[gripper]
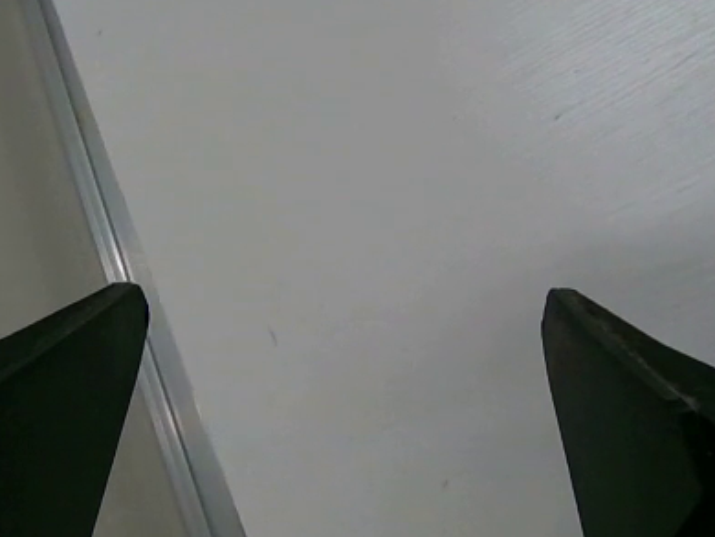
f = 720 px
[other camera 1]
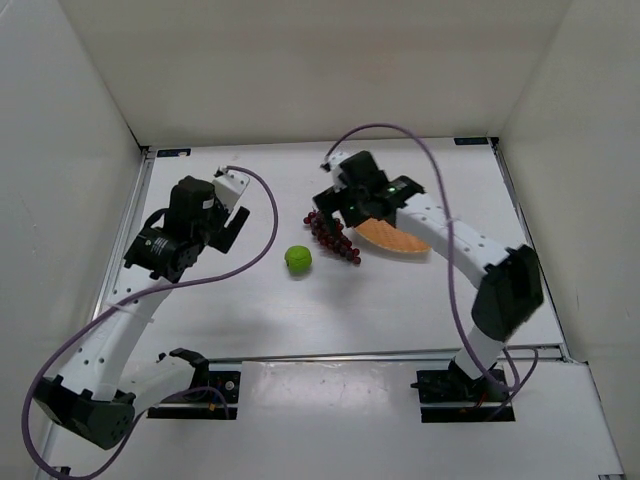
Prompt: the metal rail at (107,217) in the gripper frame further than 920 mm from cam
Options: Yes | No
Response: No

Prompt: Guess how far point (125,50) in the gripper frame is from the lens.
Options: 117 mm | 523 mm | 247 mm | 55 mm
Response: 523 mm

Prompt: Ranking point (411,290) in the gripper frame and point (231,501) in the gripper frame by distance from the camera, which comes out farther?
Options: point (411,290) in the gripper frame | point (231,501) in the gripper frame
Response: point (231,501) in the gripper frame

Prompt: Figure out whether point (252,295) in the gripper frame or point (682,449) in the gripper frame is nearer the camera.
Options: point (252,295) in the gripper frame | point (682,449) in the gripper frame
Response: point (682,449) in the gripper frame

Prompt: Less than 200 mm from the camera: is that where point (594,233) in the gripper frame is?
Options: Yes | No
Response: No

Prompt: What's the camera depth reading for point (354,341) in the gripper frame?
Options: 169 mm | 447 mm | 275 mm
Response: 447 mm

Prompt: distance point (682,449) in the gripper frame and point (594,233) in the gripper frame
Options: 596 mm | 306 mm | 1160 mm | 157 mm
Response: 306 mm

